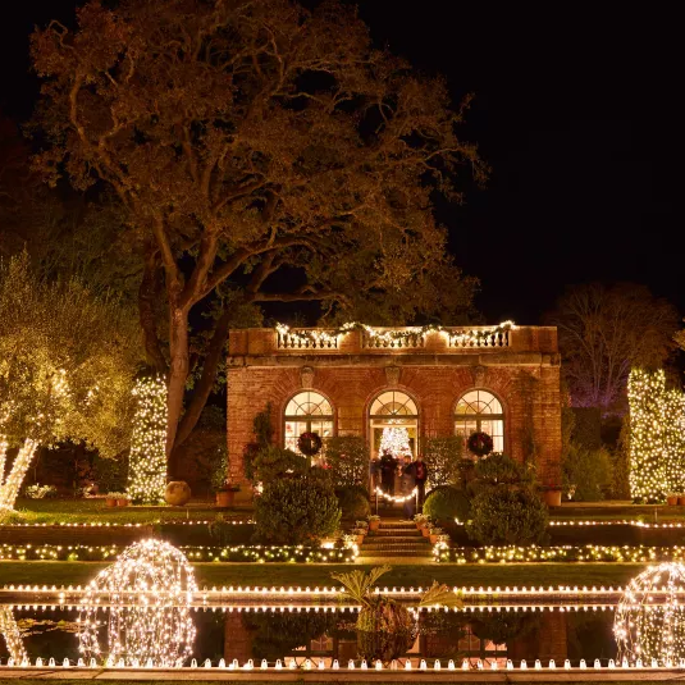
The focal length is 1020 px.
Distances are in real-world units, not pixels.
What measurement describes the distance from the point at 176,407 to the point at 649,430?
1283 centimetres

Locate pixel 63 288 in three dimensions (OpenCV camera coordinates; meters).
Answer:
(-9.42, -1.81, 34.65)

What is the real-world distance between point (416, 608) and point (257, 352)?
15694mm

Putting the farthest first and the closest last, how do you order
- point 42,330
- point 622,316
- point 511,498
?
point 622,316, point 42,330, point 511,498

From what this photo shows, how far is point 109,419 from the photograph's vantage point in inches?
919

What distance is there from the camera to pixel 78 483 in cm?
3232

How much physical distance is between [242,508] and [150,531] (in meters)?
4.97

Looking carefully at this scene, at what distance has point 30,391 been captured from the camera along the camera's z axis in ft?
72.3

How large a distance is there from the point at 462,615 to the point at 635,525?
28.7 feet

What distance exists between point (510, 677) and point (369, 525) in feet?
44.2

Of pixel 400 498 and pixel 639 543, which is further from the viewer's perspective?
pixel 400 498

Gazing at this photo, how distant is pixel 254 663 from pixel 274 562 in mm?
8127

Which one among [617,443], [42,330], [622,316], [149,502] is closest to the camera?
[42,330]

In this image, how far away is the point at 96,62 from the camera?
2463 cm

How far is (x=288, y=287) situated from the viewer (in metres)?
39.4

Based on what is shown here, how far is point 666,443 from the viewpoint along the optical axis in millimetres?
26149

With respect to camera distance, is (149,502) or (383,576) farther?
(149,502)

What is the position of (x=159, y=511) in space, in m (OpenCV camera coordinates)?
(-4.30, 3.97, 24.00)

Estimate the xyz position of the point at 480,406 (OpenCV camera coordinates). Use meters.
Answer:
(3.67, 1.70, 26.92)

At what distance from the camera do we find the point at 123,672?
832 centimetres

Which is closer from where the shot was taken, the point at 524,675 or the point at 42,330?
the point at 524,675

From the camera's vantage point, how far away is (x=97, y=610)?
12699 mm

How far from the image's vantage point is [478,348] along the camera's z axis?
27.1 m
